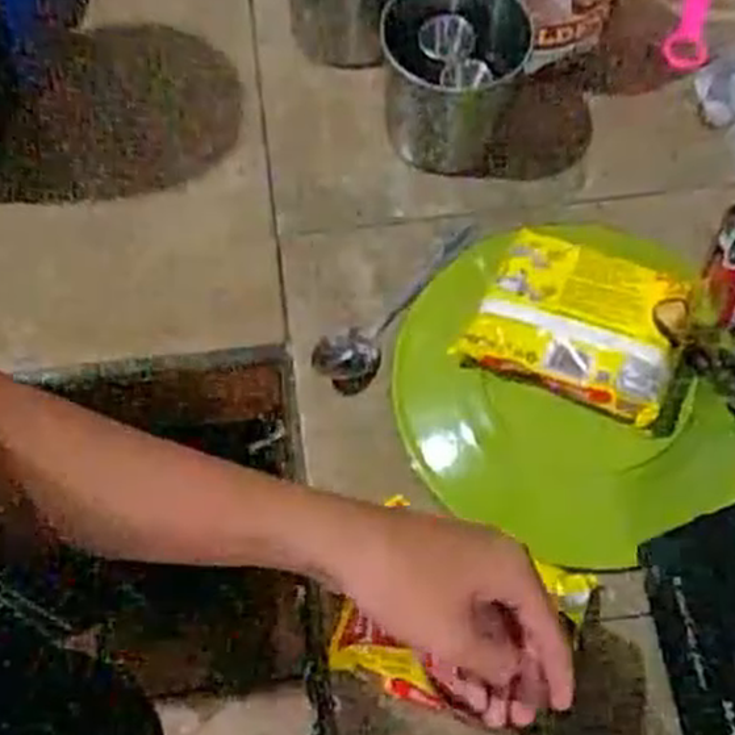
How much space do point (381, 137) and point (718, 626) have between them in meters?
0.431

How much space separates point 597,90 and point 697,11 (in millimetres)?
87

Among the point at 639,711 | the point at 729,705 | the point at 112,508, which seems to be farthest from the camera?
the point at 639,711

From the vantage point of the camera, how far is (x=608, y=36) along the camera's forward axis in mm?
741

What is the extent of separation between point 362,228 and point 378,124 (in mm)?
91

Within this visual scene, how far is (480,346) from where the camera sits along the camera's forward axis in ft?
2.043

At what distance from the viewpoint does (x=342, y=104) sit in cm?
78.8

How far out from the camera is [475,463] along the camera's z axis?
759mm

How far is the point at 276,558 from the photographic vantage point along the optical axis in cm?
44.8

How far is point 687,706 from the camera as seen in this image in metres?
0.518

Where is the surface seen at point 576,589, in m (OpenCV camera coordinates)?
(0.124, 0.132, 0.588)

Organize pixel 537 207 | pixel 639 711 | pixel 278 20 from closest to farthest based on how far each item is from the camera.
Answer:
1. pixel 639 711
2. pixel 537 207
3. pixel 278 20

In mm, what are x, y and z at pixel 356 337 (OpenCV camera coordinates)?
(-7, -20, 671)

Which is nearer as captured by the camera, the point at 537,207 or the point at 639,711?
the point at 639,711

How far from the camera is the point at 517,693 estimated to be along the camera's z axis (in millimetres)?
495

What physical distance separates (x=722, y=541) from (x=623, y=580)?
0.093 metres

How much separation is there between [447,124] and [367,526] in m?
0.409

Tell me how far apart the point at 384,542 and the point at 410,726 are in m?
0.181

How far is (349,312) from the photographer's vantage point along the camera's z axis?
69.4cm

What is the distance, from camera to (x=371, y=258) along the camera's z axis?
0.730 metres

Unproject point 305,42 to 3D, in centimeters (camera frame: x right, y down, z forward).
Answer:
(-4.9, -26.0, 81.2)

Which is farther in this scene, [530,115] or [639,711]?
[530,115]

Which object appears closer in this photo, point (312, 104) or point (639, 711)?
point (639, 711)
